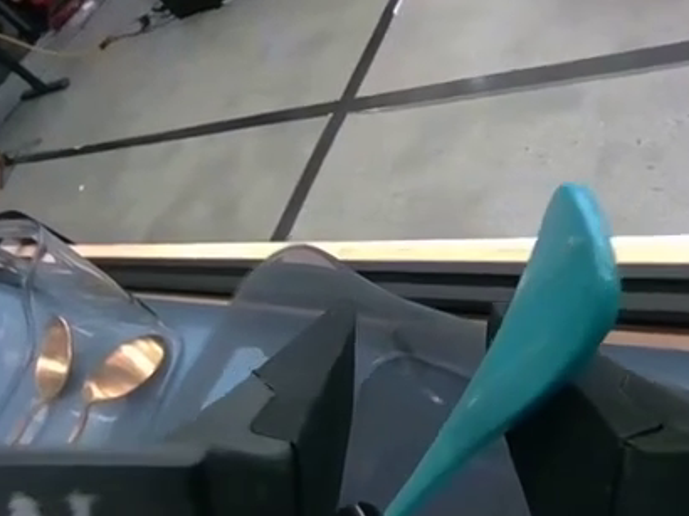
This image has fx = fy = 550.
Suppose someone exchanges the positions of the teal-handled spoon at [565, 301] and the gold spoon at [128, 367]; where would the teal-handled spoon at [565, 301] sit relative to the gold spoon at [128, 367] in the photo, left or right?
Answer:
left
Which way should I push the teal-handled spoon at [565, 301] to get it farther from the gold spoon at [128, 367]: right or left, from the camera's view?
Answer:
right
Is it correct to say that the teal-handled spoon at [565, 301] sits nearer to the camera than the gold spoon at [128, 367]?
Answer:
yes
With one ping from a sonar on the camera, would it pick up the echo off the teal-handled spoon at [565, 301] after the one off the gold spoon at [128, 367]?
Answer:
no
